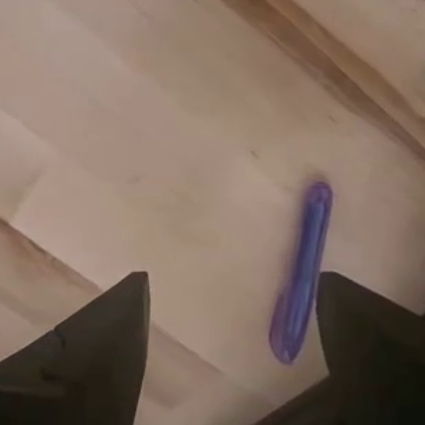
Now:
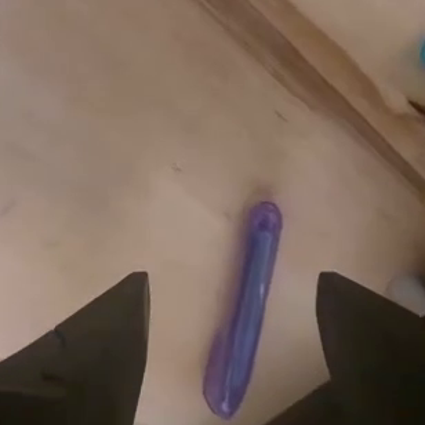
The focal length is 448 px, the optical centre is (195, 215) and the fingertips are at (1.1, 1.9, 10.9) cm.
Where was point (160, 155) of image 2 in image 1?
[241, 145]
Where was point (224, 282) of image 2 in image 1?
[287, 245]
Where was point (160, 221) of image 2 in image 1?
[241, 193]
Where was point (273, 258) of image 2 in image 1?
[326, 228]
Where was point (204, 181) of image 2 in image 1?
[274, 164]
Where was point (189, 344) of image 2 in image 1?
[259, 295]
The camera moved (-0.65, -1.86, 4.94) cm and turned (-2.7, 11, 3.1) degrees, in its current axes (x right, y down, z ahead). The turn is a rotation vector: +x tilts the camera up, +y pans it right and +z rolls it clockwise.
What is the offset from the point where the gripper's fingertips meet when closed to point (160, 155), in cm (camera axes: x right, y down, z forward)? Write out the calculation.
Same point in image 1: (241, 145)
Lens distortion: small
With the camera's turn undone = (241, 145) rotated by (2.7, -11, -3.1) degrees = (150, 123)
Parallax in y = 123 − 155 = -32 px
Pixels from centre = 123 − 215 = -92 px
Depth = (focal length × move down − pixels from centre × move ahead) / parallax = (448 × (-1.86) − (-92) × 4.94) / (-32) = (-833.28 − (-454.48)) / (-32) = -378.8 / (-32) = 11.8 cm
Right of the camera = (x − centre x) × depth / focal length = (160 − 195) × 11.8 / 448 = -0.9 cm
Down from the camera = (y − centre y) × depth / focal length = (155 − 215) × 11.8 / 448 = -1.6 cm
Offset = (right, down, depth) − fingertips = (-0.9, -1.6, 11.8) − (1.1, 1.9, 10.9) = (-2.0, -3.5, 0.9) cm
Would closing now pinch that exact spot? no
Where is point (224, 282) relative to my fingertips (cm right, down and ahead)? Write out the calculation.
Same point in image 1: (287, 245)
Lens distortion: small
With the camera's turn undone = (287, 245) rotated by (2.7, -11, -3.1) degrees = (201, 221)
Parallax in y = 221 − 282 = -61 px
Pixels from centre = 221 − 215 = 6 px
Depth = (focal length × move down − pixels from centre × move ahead) / parallax = (448 × (-1.86) − 6 × 4.94) / (-61) = (-833.28 − 29.64) / (-61) = -862.92 / (-61) = 14.1 cm
Right of the camera = (x − centre x) × depth / focal length = (224 − 195) × 14.1 / 448 = 0.9 cm
Down from the camera = (y − centre y) × depth / focal length = (282 − 215) × 14.1 / 448 = 2.1 cm
Offset = (right, down, depth) − fingertips = (0.9, 2.1, 14.1) − (1.1, 1.9, 10.9) = (-0.2, 0.2, 3.2) cm
Would closing now pinch that exact spot? no
